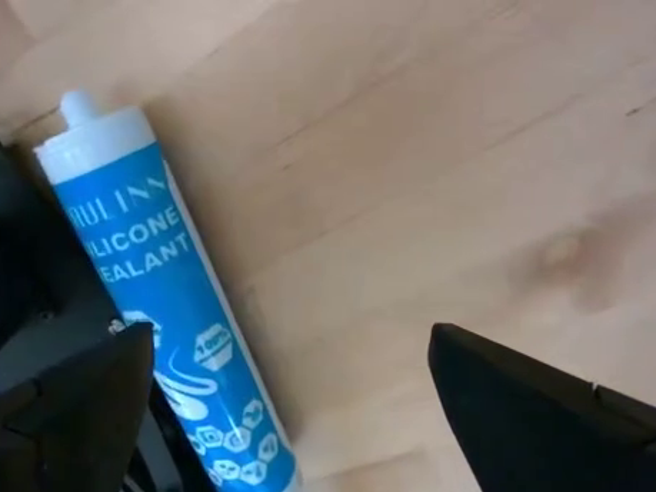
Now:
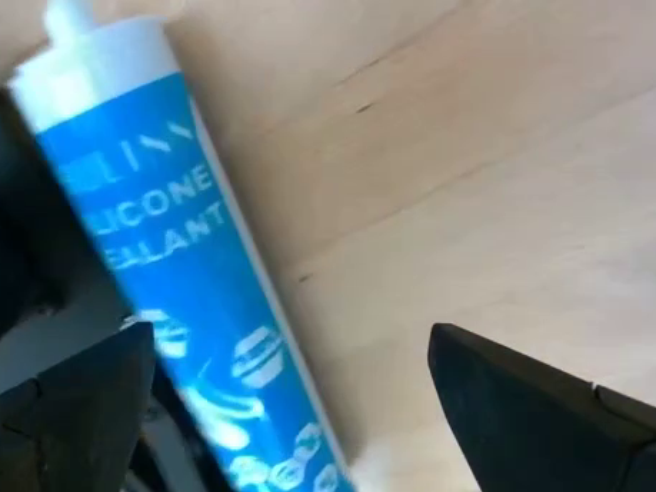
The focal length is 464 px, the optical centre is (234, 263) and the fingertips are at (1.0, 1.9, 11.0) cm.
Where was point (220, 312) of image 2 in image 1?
[186, 313]
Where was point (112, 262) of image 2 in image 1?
[105, 276]
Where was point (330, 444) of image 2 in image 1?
[272, 417]
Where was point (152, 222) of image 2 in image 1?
[135, 247]
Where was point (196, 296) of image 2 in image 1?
[168, 301]
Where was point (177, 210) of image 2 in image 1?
[154, 239]
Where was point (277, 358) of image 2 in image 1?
[228, 348]
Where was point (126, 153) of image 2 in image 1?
[118, 199]
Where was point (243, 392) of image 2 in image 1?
[202, 374]
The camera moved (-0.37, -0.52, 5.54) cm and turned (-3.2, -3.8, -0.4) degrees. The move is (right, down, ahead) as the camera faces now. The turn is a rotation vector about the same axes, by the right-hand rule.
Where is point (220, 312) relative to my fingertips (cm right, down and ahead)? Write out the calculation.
Match in image 1: (186, 313)
Lens distortion: small
With the camera's turn undone = (186, 313) rotated by (3.2, 3.8, 0.4) degrees = (217, 287)
Shift in y = 287 - 312 = -25 px
Pixels from centre = 287 - 263 = 24 px
Depth = (focal length * move down - pixels from centre * move ahead) / shift = (464 * (-0.52) - 24 * 5.54) / (-25) = (-241.28 - 132.96) / (-25) = -374.24 / (-25) = 15.0 cm
Right of the camera = (x - centre x) * depth / focal length = (220 - 234) * 15.0 / 464 = -0.5 cm
Down from the camera = (y - centre y) * depth / focal length = (312 - 263) * 15.0 / 464 = 1.6 cm
Offset = (right, down, depth) - fingertips = (-0.5, 1.6, 15.0) - (1.0, 1.9, 11.0) = (-1.5, -0.3, 4.0) cm
Between the fingers? no
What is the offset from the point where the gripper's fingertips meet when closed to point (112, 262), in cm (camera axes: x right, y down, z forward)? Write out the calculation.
Match in image 1: (105, 276)
Lens distortion: small
With the camera's turn undone = (105, 276) rotated by (3.2, 3.8, 0.4) degrees = (138, 249)
Shift in x = 138 - 112 = 26 px
Pixels from centre = 138 - 234 = -96 px
Depth = (focal length * move right - pixels from centre * move ahead) / shift = (464 * (-0.37) - (-96) * 5.54) / 26 = (-171.68 - (-531.84)) / 26 = 360.16 / 26 = 13.9 cm
Right of the camera = (x - centre x) * depth / focal length = (112 - 234) * 13.9 / 464 = -3.7 cm
Down from the camera = (y - centre y) * depth / focal length = (262 - 263) * 13.9 / 464 = 0.0 cm
Offset = (right, down, depth) - fingertips = (-3.7, 0.0, 13.9) - (1.0, 1.9, 11.0) = (-4.7, -1.9, 2.9) cm
Between the fingers? no
